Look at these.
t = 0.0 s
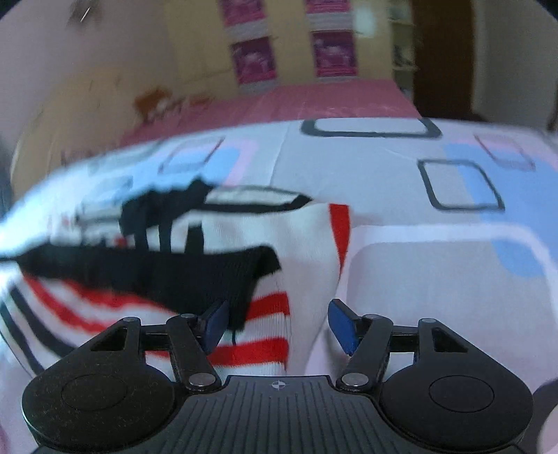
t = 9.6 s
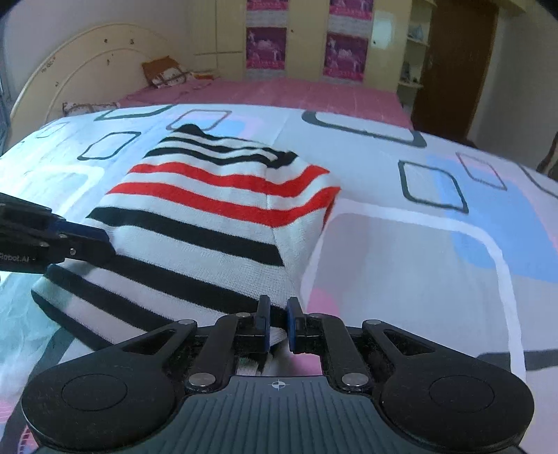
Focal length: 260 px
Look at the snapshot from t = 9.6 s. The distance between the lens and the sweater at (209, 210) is 21.8 centimetres.
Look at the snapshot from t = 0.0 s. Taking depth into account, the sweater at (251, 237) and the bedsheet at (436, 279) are 18.2 centimetres apart.
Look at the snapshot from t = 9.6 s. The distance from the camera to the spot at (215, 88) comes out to 158.9 centimetres.
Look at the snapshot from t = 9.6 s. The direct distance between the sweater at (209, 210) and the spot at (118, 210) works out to 9.8 centimetres.
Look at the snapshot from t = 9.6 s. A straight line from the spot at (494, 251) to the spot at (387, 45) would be 242.3 centimetres long.
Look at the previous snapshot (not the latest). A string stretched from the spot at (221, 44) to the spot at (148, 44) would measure 69.4 centimetres.
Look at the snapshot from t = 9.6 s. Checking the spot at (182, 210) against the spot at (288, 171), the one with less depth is the spot at (182, 210).
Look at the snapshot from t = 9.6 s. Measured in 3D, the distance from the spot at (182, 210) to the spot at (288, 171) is 11.7 centimetres.
